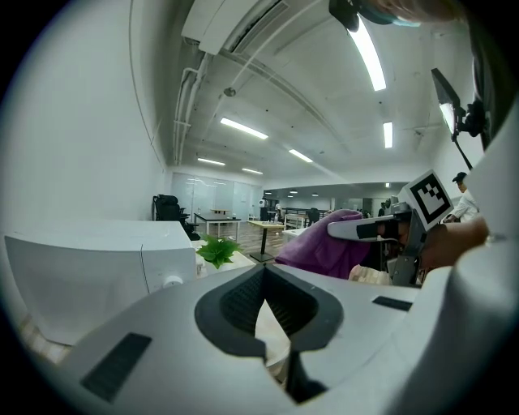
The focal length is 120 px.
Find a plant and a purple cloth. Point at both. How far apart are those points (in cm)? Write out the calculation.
Plant: at (218, 250), depth ≈ 47.3 cm
Purple cloth: at (325, 248), depth ≈ 17.3 cm
Offset in the image plane ≈ 30.1 cm
Depth offset = 47.3 − 17.3 = 30.0 cm
Straight-line distance = √(offset in the image plane² + depth offset²) = √(30.1² + 30.0²) = 42.5 cm
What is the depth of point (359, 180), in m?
3.952
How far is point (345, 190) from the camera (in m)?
4.445
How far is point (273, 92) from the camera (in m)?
2.147
